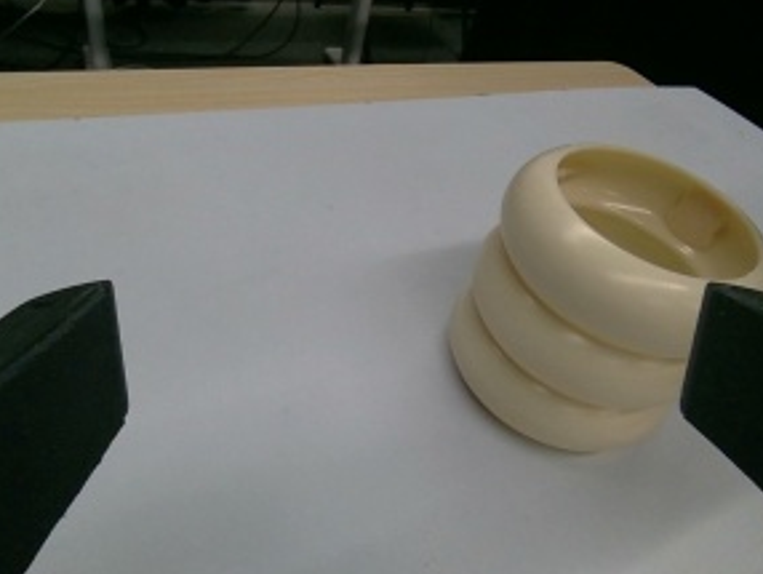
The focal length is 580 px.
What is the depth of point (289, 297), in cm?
28.0
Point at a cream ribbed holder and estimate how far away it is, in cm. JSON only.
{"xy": [596, 300], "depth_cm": 19.2}
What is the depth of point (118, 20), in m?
1.758
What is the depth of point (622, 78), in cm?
62.9
